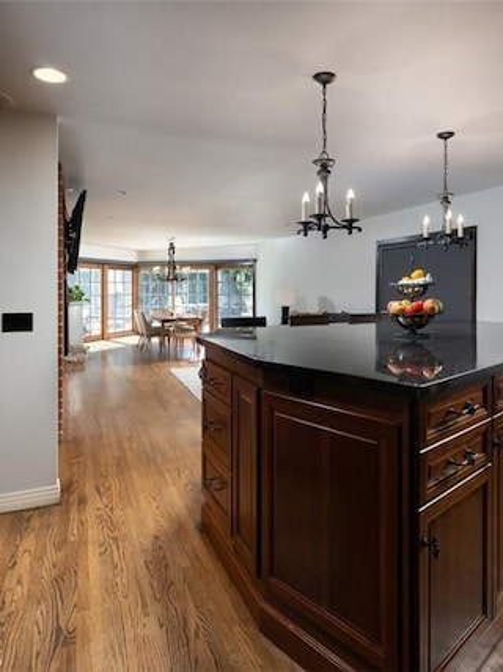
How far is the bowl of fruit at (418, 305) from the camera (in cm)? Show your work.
Edges: (388, 316), (432, 275)
Physical size ≈ 31.3 cm
Size in pixels = sqrt((432 - 388)^2 + (316 - 275)^2) = 60 px
Focal length ≈ 480 px
Depth = focal length * physical size / size in pixels = 480 * 31.3 / 60 = 250.4 cm
